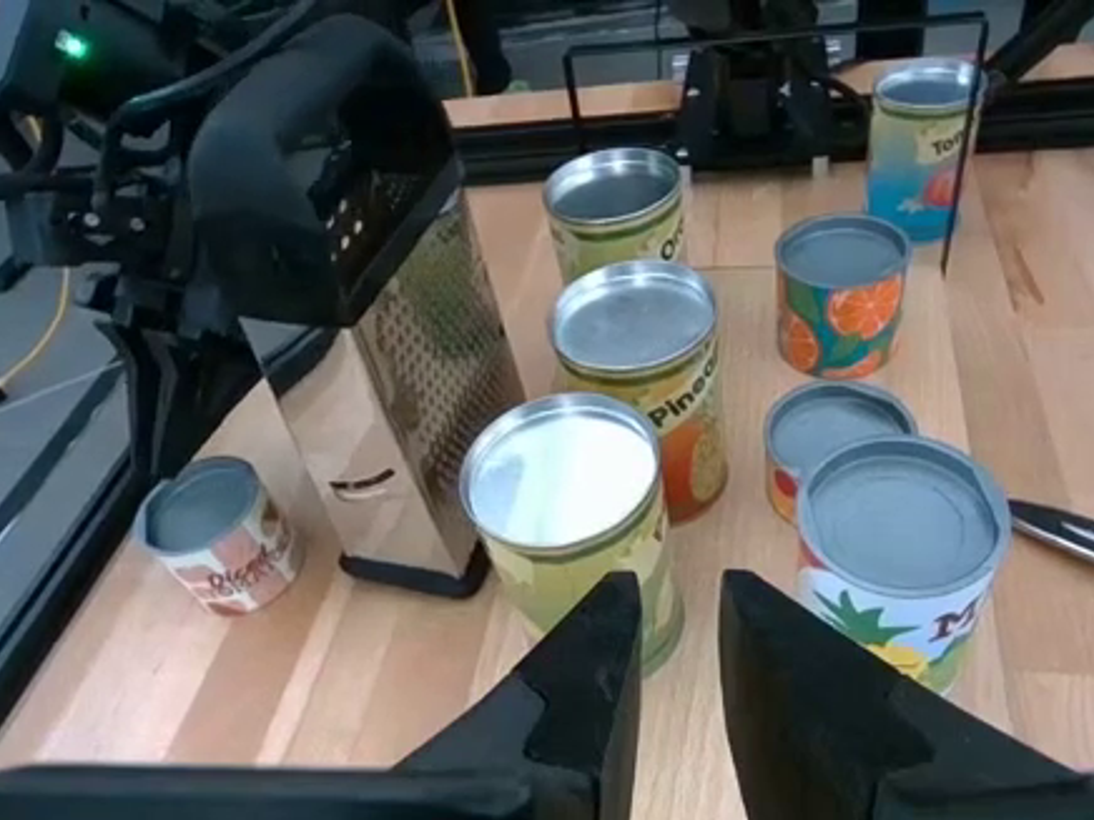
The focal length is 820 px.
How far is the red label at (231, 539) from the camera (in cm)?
42.6
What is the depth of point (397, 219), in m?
0.332
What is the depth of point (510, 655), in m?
0.390
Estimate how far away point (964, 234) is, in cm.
55.5
